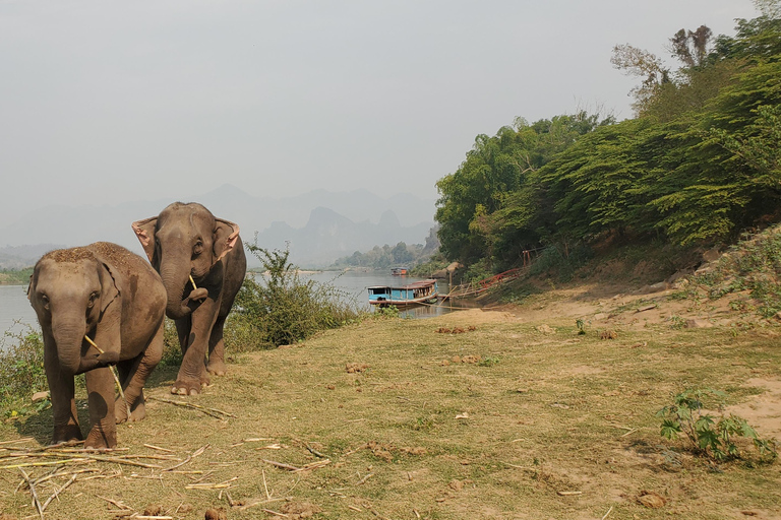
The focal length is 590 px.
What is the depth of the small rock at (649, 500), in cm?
387.7
